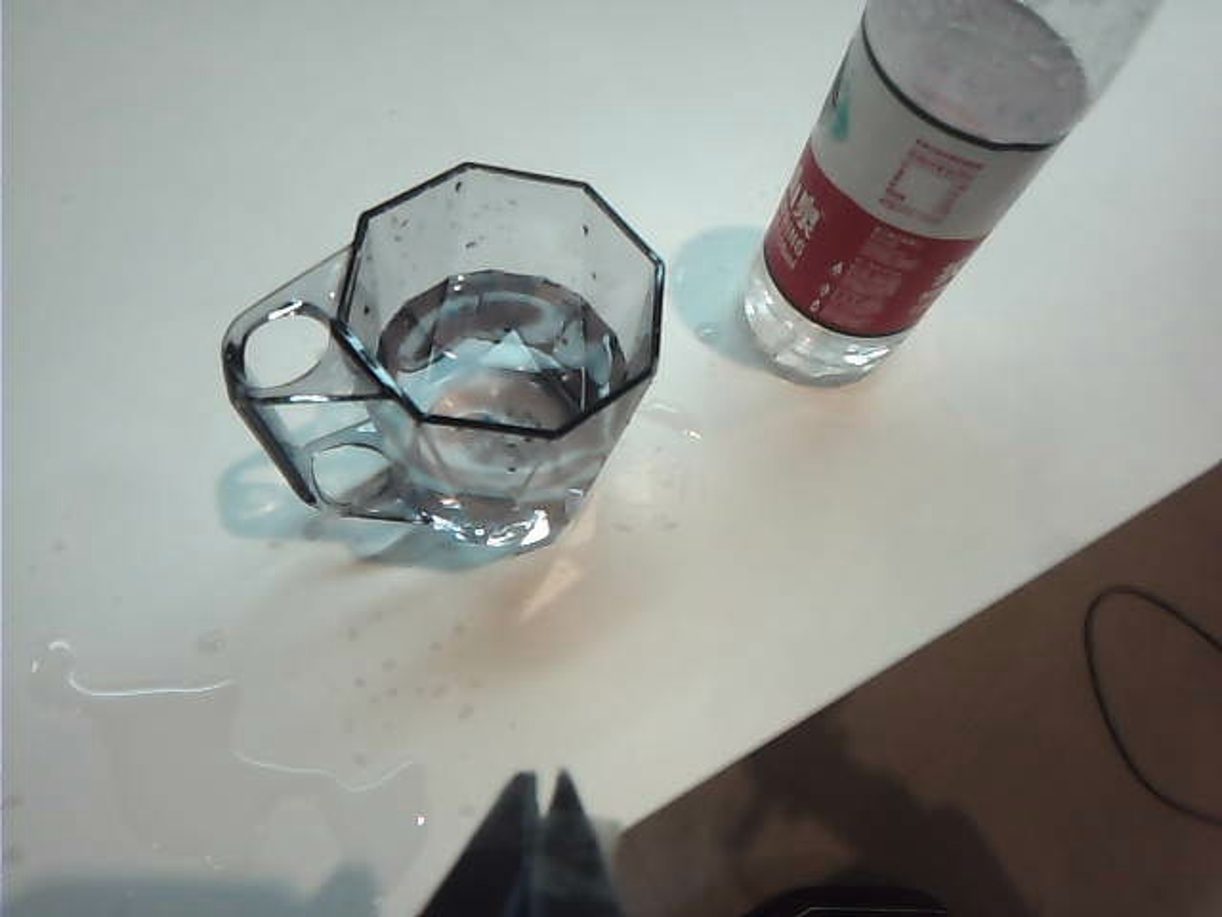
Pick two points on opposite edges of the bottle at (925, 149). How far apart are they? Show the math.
Real size ≈ 6.4 cm
Edge pixels: (835, 78), (1006, 213)
Size in pixels = √((1006 - 835)² + (213 - 78)²) = 218 px
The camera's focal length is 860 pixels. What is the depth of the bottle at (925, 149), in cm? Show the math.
Depth = focal length · real size / size in pixels = 860 · 6.4 / 218 = 25.2 cm
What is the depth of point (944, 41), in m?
0.221
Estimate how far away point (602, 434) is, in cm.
22.1
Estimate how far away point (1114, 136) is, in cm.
42.6
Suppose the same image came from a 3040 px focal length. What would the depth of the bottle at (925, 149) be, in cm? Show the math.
Depth = focal length · real size / size in pixels = 3040 · 6.4 / 218 = 89.2 cm
